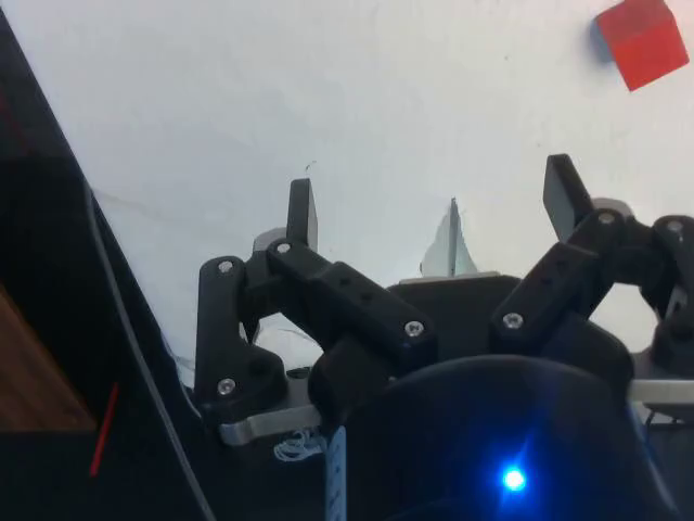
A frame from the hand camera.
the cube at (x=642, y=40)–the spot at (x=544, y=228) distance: 0.254m
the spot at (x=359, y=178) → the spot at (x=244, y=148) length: 0.120m
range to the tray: tray not visible
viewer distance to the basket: not visible
